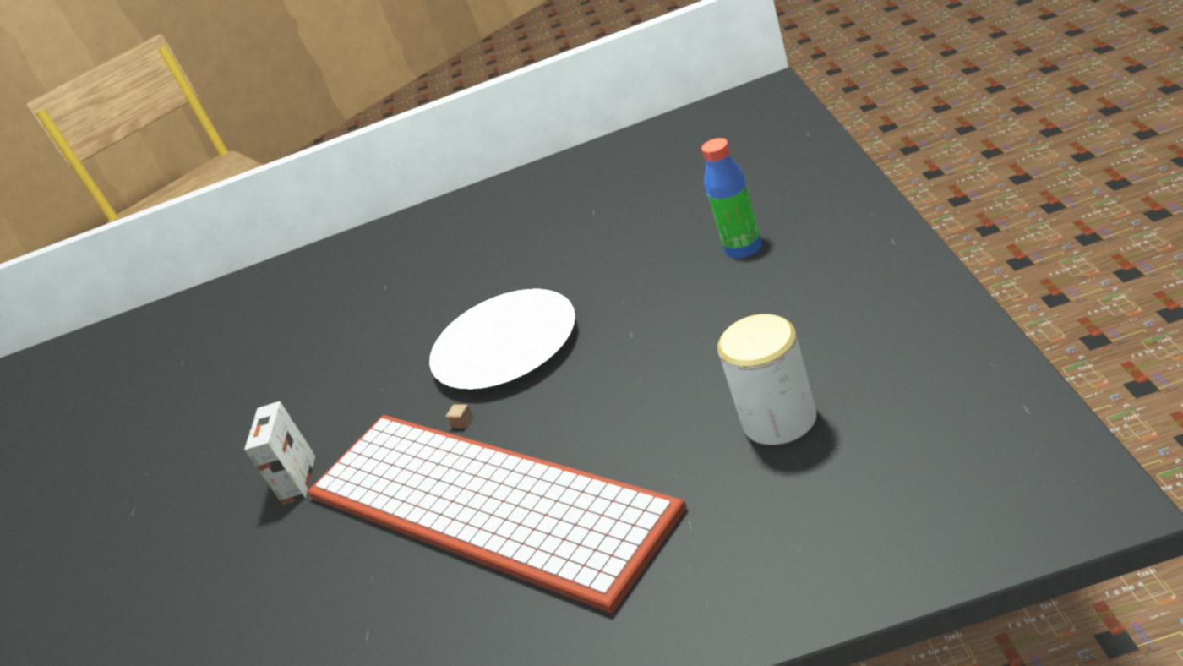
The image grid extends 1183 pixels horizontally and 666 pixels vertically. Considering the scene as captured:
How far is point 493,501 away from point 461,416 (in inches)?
6.29

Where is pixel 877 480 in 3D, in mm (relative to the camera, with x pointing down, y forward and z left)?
(133, 943, -257)

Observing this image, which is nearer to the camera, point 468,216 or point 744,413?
point 744,413

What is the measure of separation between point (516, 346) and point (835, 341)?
394 millimetres

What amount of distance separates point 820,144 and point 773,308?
14.50 inches

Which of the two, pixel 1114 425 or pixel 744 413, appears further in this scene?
pixel 1114 425

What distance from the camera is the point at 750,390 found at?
38.46 inches

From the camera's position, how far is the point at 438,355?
1307mm

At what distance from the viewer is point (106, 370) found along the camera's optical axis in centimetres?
160.7

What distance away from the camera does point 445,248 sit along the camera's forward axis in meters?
1.568

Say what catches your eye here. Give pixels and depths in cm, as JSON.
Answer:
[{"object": "box", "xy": [280, 453], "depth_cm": 116.6}, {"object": "cube", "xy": [459, 416], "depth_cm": 118.9}]

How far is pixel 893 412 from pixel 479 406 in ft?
1.557

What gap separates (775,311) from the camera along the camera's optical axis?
118.7 centimetres

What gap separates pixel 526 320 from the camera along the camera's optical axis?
1331 millimetres

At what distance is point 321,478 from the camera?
1188 mm

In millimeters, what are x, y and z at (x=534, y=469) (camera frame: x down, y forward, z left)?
(140, 1079, 59)

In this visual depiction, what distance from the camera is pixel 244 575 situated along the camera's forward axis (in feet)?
3.677

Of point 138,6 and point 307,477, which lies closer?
point 307,477
